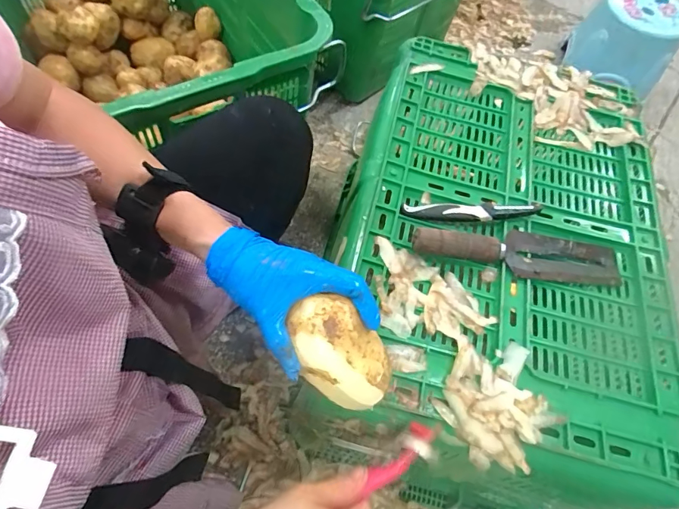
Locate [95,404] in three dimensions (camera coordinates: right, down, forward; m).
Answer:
(-0.170, 0.105, 0.293)

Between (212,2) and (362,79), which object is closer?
(212,2)

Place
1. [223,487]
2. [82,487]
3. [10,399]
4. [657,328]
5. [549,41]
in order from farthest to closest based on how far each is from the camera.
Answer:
[549,41] > [223,487] > [657,328] > [82,487] > [10,399]

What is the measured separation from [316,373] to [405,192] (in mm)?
274

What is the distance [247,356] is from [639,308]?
58.4cm

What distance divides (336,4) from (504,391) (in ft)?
2.663

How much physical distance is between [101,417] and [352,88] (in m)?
0.932

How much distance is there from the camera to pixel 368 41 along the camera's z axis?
0.912 m

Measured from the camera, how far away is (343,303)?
34.3 cm

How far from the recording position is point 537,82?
2.042 ft

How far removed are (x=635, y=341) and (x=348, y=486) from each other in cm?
34.8

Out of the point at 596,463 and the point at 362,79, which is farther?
the point at 362,79

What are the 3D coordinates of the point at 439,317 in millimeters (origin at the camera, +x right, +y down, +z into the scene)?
(106, 67, 448)

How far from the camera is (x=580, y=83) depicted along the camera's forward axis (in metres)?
0.626

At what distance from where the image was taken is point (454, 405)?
0.397m

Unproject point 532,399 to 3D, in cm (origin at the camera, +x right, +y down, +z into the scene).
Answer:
(18.6, 14.0, 40.7)

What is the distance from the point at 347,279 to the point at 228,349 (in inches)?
18.95

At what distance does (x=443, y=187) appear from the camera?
1.753 ft

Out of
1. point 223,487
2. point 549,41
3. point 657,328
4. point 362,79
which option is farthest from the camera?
point 549,41

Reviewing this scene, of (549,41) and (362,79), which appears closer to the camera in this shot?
(362,79)

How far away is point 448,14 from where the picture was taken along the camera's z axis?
122.2cm

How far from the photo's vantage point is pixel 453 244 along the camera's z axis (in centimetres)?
46.7

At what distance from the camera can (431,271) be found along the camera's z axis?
1.559 feet
